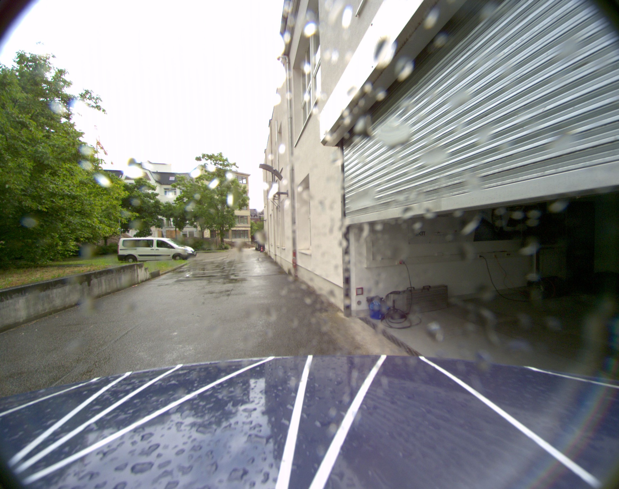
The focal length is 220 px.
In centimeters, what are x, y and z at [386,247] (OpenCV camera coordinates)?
(144, 2, 413)

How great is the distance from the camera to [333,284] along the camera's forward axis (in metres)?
4.42

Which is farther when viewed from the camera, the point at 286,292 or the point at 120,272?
the point at 120,272

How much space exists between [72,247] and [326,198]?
12982 mm

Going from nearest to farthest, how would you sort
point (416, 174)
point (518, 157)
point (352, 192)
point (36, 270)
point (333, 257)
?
point (518, 157), point (416, 174), point (352, 192), point (333, 257), point (36, 270)

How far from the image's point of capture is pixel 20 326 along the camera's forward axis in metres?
4.04

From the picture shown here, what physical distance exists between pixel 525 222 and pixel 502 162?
402 millimetres

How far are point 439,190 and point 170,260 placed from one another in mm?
17405

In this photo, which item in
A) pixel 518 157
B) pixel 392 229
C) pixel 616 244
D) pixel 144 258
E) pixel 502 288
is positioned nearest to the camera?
pixel 518 157

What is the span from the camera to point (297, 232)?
7791 millimetres

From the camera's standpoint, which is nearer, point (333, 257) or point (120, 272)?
point (333, 257)

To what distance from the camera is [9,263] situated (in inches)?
283

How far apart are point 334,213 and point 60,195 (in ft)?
27.8

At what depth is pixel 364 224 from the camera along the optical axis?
10.1ft

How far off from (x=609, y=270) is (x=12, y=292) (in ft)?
47.3

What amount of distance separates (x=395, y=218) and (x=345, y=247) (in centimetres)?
155

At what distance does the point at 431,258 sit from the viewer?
4.35 metres

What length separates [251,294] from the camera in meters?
6.67

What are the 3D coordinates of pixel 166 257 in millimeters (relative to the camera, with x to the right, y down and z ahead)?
(-10526, 750, 15877)

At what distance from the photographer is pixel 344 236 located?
377 centimetres

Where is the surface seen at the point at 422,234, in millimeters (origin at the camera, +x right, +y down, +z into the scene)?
(1055, -118, 2053)

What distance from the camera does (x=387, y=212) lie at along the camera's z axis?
102 inches

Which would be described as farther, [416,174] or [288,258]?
[288,258]
